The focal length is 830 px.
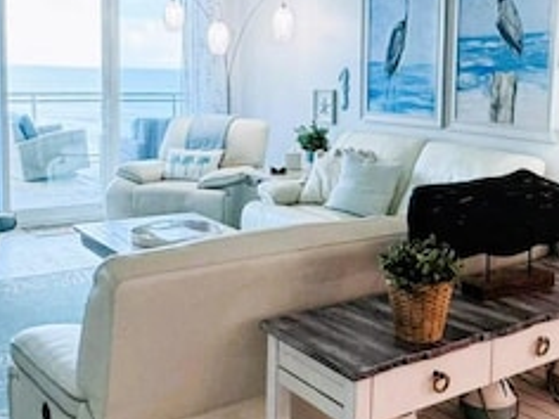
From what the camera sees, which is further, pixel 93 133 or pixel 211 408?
pixel 93 133

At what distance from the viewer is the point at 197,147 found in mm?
6939

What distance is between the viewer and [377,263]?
2.38 m

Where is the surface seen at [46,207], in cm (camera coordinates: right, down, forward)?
(-207, 0, 756)

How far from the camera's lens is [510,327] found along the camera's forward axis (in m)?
2.09

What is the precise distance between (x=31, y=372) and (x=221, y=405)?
612 mm

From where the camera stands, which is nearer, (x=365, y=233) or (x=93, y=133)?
(x=365, y=233)

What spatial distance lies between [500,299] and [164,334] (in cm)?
94

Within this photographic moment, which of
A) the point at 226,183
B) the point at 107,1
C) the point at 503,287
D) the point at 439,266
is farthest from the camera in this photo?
the point at 107,1

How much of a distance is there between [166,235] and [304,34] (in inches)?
120

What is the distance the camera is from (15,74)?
24.0 ft

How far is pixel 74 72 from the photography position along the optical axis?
302 inches

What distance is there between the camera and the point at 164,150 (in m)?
7.06

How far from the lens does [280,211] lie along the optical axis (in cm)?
559

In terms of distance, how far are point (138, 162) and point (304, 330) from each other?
17.7ft

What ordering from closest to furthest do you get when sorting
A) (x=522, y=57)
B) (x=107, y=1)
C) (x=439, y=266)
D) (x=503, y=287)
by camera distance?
1. (x=439, y=266)
2. (x=503, y=287)
3. (x=522, y=57)
4. (x=107, y=1)

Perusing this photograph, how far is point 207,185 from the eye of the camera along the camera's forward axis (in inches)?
246

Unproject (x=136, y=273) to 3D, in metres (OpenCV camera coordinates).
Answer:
(-0.34, 0.16, 2.01)

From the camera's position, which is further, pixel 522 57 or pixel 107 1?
pixel 107 1

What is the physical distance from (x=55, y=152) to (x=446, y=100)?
376 cm

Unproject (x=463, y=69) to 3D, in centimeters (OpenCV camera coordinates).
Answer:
(122, -91, 558)

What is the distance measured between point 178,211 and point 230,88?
7.57 ft

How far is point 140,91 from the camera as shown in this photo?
795 centimetres
